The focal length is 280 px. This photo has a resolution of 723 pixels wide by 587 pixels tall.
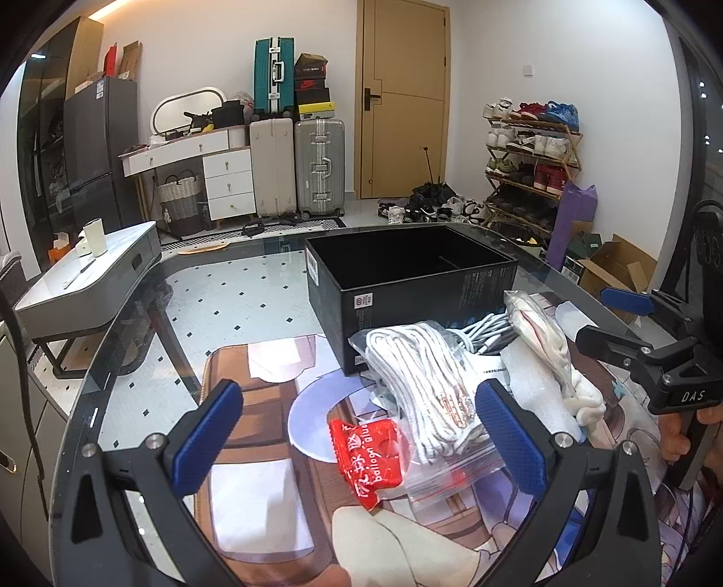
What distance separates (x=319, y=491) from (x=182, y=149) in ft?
6.668

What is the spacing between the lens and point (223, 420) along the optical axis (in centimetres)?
8.3

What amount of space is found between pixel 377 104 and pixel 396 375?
2539 millimetres

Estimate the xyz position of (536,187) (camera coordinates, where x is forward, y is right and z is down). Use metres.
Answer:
(1.309, 1.046, -0.672)

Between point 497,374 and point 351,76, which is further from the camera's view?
point 351,76

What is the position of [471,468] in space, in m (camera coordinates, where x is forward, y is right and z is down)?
(0.120, 0.060, 0.090)

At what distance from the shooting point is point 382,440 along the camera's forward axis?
0.468 ft

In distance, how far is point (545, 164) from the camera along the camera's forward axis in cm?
123.6

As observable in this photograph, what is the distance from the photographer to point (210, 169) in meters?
1.541

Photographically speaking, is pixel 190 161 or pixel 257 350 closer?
pixel 257 350

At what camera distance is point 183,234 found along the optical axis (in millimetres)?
1738

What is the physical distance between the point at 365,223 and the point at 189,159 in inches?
56.24

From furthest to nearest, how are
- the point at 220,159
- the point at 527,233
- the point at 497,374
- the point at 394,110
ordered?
the point at 394,110, the point at 220,159, the point at 527,233, the point at 497,374

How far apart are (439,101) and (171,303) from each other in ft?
9.054

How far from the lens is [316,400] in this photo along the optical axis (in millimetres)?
192

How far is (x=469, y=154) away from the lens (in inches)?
83.13

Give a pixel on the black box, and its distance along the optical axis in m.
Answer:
(409,282), 0.191 m

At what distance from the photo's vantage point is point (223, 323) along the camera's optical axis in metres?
0.292
